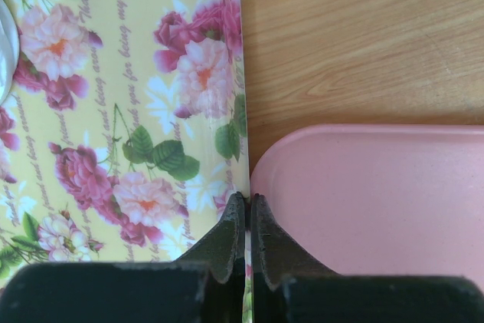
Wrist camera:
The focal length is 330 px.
How far left/right must the TCP travel to sit in line with the floral tray at [94, 174]? In cm, please.
Left: 7.7cm.
How much do the fingers need to go left or right to get in line with the pink tray at [419, 199]? In cm, please.
Right: 7.5cm.
Would the floral tray at [94, 174] remain out ahead of the end effector after it moves 3.3cm forward? (Y/N)
N.
